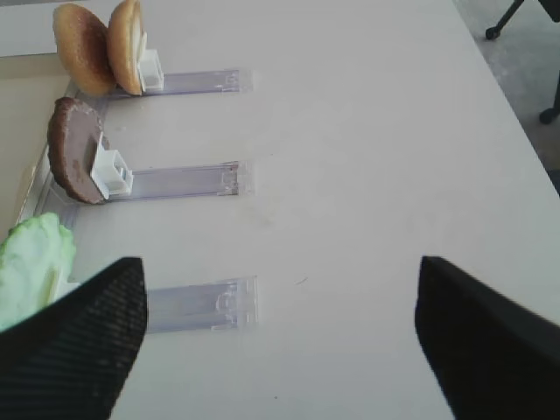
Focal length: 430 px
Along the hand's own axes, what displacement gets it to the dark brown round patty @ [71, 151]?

Left 163 mm, then down 23 mm, then forward 222 mm

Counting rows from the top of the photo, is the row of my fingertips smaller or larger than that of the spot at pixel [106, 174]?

Larger

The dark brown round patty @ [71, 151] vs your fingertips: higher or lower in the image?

Higher

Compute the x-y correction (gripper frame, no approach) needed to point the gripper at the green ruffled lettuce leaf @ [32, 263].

Left 155 mm, then down 71 mm

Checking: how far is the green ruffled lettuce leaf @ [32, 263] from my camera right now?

271 mm

